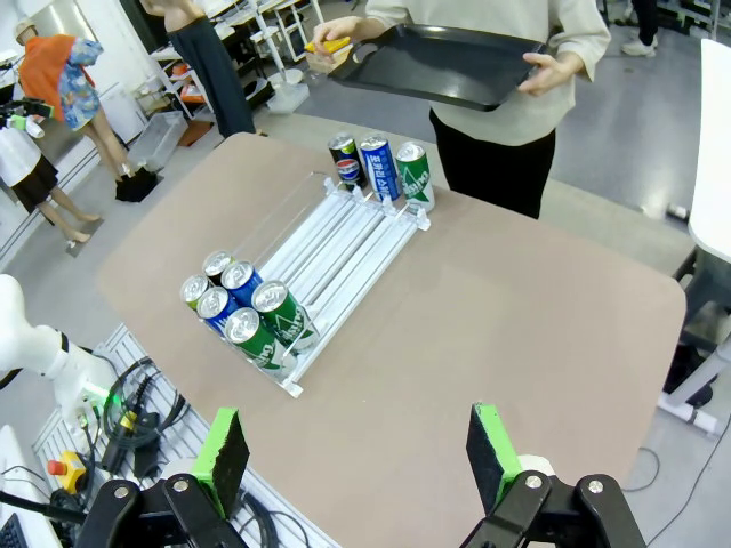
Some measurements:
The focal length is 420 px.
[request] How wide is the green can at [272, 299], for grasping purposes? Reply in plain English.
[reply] 5.1 cm
